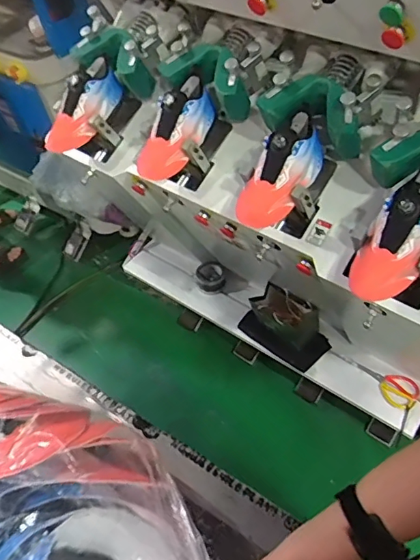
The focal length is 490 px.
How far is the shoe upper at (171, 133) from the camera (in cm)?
110.6
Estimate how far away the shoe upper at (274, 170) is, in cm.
100.8
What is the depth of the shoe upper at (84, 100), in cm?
119.5
